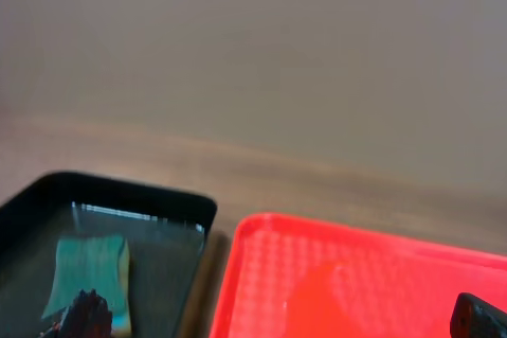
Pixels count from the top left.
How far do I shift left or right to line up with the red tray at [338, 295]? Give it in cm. 5.7 right
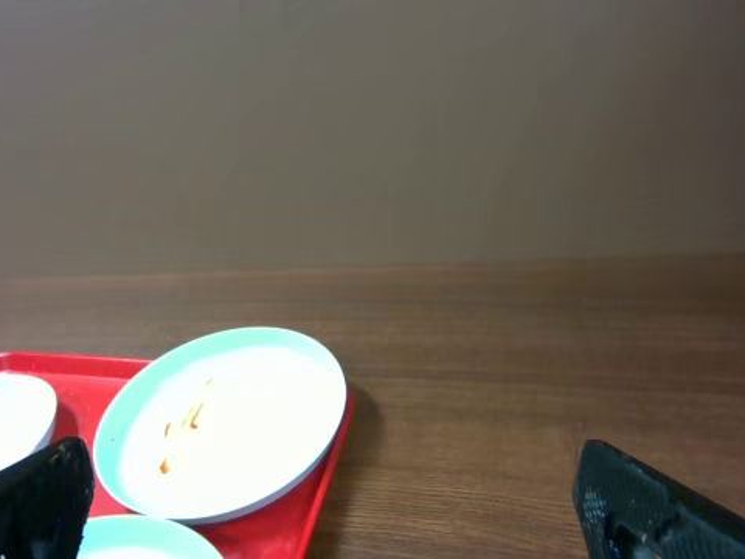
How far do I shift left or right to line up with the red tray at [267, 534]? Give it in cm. 4.0 left
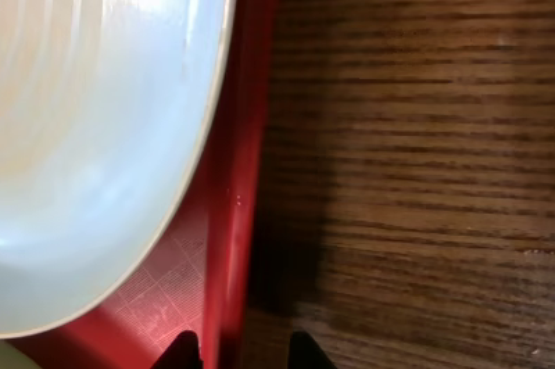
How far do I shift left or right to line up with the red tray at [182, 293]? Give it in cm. 1.5 left
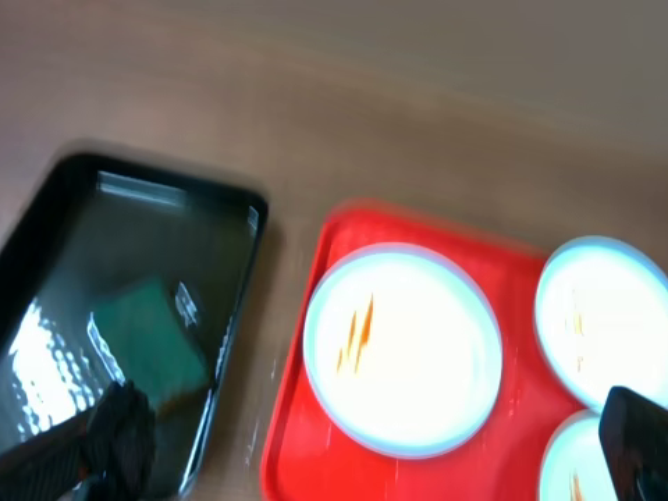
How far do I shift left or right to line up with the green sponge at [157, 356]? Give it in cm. 16.4 left
